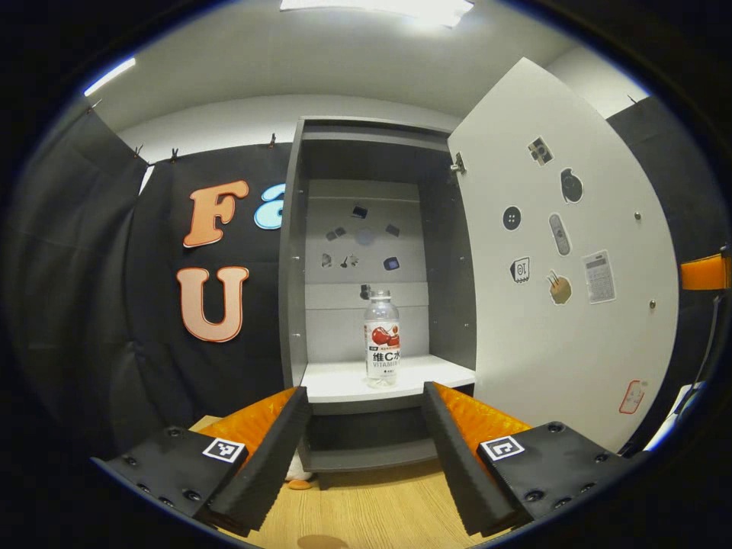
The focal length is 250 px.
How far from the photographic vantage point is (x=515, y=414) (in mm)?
272

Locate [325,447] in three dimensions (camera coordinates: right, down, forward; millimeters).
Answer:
(-93, 453, 422)

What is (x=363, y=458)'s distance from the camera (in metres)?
0.377

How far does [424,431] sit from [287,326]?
458mm

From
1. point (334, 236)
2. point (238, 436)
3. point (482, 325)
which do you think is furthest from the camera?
point (334, 236)

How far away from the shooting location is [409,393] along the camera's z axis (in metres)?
0.369

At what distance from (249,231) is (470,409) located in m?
0.929

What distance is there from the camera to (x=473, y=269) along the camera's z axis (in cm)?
44.9

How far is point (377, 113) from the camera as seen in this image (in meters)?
1.555

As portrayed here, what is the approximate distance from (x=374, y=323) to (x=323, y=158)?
19.10 inches

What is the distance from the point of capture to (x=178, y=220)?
2.603 ft

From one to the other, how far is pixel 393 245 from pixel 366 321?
1.180 feet

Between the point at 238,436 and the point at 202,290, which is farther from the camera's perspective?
the point at 202,290

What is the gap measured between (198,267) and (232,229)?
0.212 meters

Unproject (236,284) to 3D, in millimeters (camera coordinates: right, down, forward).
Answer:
(-463, 38, 786)

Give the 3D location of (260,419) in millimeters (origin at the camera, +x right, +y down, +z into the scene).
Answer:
(-53, 83, 94)

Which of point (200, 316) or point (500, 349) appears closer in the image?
point (500, 349)

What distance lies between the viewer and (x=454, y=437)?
7.9 centimetres

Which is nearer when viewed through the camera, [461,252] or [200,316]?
[461,252]

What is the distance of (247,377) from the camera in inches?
29.15

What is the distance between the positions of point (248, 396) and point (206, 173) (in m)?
1.101

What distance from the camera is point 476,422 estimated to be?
0.288 feet

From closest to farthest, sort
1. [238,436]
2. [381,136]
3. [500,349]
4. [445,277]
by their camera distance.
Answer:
1. [238,436]
2. [500,349]
3. [381,136]
4. [445,277]
